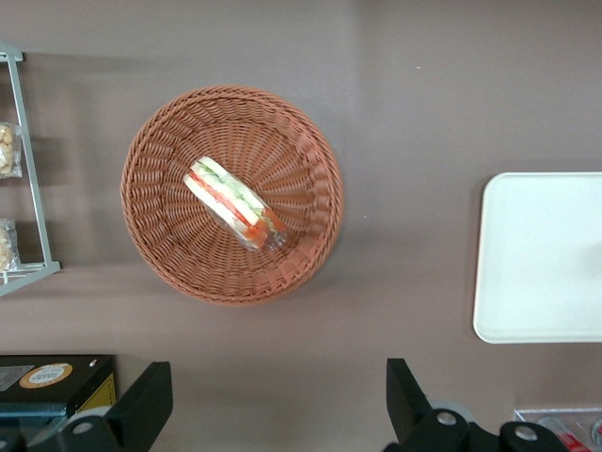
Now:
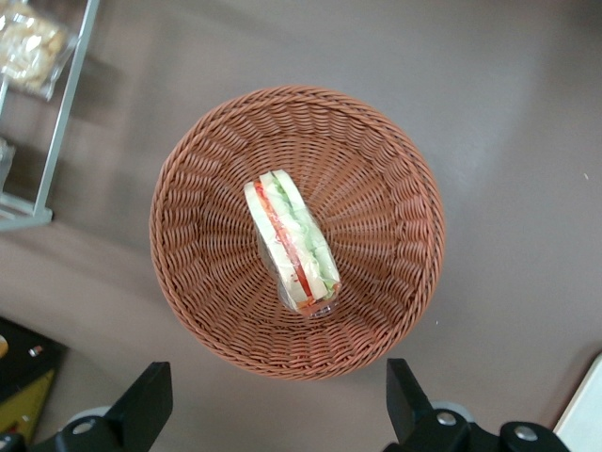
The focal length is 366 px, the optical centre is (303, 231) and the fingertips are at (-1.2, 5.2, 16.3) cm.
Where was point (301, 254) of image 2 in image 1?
[234, 202]
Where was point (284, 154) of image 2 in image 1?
[202, 145]
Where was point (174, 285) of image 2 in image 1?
[167, 269]
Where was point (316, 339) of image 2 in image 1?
[284, 264]
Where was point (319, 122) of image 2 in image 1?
[214, 112]
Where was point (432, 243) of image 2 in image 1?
[325, 160]
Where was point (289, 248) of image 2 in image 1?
[225, 202]
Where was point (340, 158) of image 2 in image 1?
[242, 131]
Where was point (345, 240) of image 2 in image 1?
[272, 186]
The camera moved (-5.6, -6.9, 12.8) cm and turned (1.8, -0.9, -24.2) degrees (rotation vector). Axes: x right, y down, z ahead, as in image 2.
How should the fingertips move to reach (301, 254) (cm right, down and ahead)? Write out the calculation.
In image 1: (234, 202)
Lens distortion: small
With the camera's turn undone = (234, 202) rotated by (-1.8, 0.9, 24.2) degrees = (255, 189)
Parallax in y = 189 - 254 = -65 px
Pixels from centre = 189 - 231 = -42 px
Depth = (focal length * move down - pixels from centre * move ahead) / parallax = (366 * (-6.9) - (-42) * 12.8) / (-65) = (-2525.4 - (-537.6)) / (-65) = -1987.8 / (-65) = 30.6 cm
Right of the camera = (x - centre x) * depth / focal length = (301 - 303) * 30.6 / 366 = -0.2 cm
Down from the camera = (y - centre y) * depth / focal length = (254 - 231) * 30.6 / 366 = 1.9 cm
From the fingertips = (right, down, depth) - fingertips = (-0.2, 1.9, 30.6) - (-1.2, 5.2, 16.3) = (1.0, -3.3, 14.3) cm
Between the fingers? no
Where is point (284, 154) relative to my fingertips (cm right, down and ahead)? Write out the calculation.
In image 1: (202, 145)
Lens distortion: small
With the camera's turn undone = (202, 145) rotated by (-1.8, 0.9, 24.2) degrees = (250, 125)
Parallax in x = 250 - 284 = -34 px
Pixels from centre = 250 - 303 = -53 px
Depth = (focal length * move right - pixels from centre * move ahead) / parallax = (366 * (-5.6) - (-53) * 12.8) / (-34) = (-2049.6 - (-678.4)) / (-34) = -1371.2 / (-34) = 40.3 cm
Right of the camera = (x - centre x) * depth / focal length = (284 - 303) * 40.3 / 366 = -2.1 cm
Down from the camera = (y - centre y) * depth / focal length = (154 - 231) * 40.3 / 366 = -8.5 cm
From the fingertips = (right, down, depth) - fingertips = (-2.1, -8.5, 40.3) - (-1.2, 5.2, 16.3) = (-0.9, -13.7, 24.0) cm
Between the fingers? no
